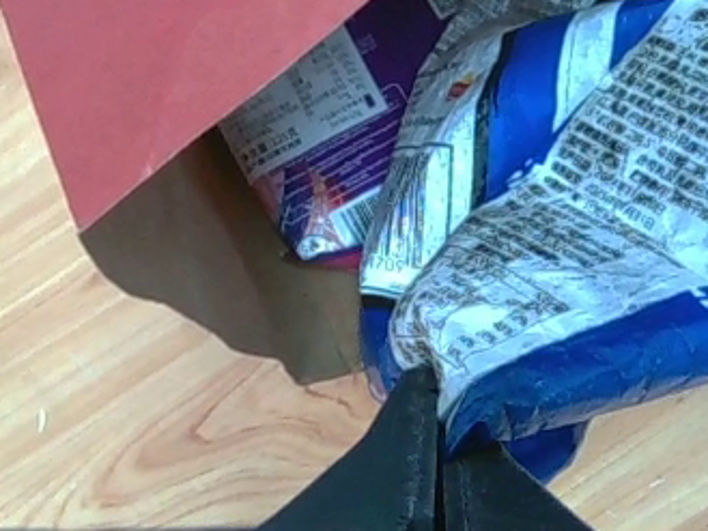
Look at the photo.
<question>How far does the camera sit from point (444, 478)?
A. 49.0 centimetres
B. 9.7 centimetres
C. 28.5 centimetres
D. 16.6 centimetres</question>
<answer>B.</answer>
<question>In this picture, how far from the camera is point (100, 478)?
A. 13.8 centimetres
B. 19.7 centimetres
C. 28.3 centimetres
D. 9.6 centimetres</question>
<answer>C.</answer>
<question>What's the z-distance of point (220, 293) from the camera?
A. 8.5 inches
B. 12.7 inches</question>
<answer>A.</answer>
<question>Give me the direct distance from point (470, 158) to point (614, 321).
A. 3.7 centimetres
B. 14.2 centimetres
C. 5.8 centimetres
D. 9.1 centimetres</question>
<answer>C.</answer>
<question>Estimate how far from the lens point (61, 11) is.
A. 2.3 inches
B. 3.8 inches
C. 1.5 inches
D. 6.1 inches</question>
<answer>D.</answer>
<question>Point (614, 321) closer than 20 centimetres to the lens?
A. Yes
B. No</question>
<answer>A.</answer>
